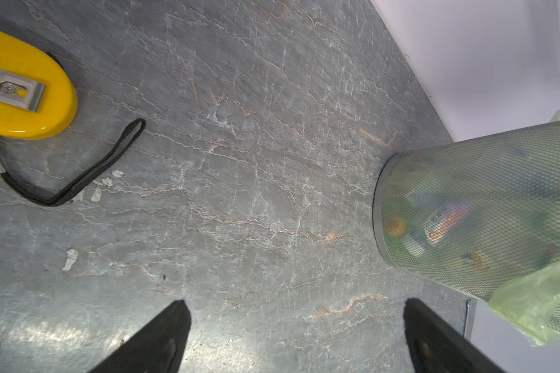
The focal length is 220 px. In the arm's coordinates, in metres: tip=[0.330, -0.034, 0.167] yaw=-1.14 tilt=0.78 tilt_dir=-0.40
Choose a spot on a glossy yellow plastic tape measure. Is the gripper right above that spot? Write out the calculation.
Glossy yellow plastic tape measure: at (38, 79)
Going straight down, the gripper lands at: (202, 248)
Offset right in the picture ≈ -0.107 m
Offset up in the picture ≈ 0.120 m
Picture right, in the arm's axes = (cos(yaw), sin(yaw)) = (cos(-1.14), sin(-1.14)) = (0.418, -0.909)
Picture up, in the arm's axes = (-sin(yaw), cos(yaw)) = (0.909, 0.418)
Move = offset right × picture right + offset up × picture up = -0.107 × (0.418, -0.909) + 0.120 × (0.909, 0.418) = (0.064, 0.147) m
New position = tip + move = (0.330, -0.034) + (0.064, 0.147) = (0.394, 0.113) m
Distance to move = √(0.064² + 0.147²) = 0.160 m
Lined up (within 0.02 m)? 0.160 ≥ 0.02, so no
